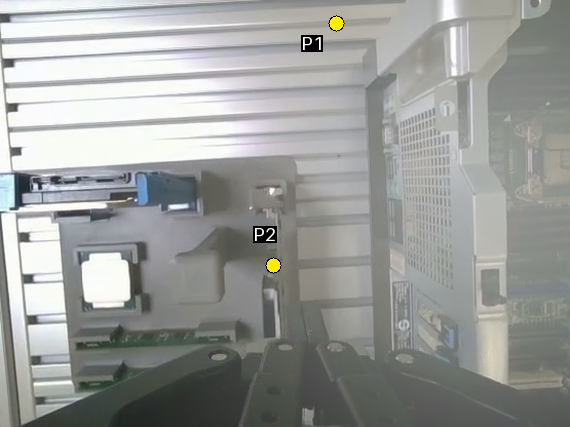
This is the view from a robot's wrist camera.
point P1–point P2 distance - 23 centimetres
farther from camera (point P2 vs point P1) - point P1
